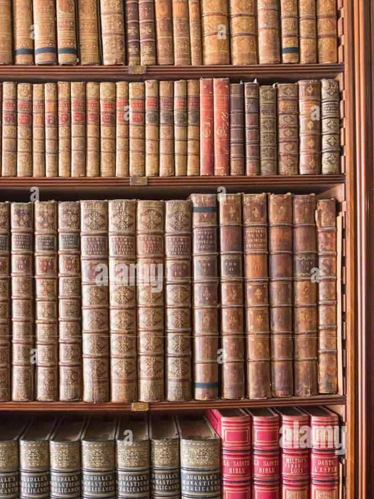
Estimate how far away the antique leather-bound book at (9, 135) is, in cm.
122.8
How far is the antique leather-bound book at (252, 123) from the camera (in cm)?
123.3
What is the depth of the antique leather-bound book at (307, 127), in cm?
123.6
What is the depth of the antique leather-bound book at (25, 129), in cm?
122.8
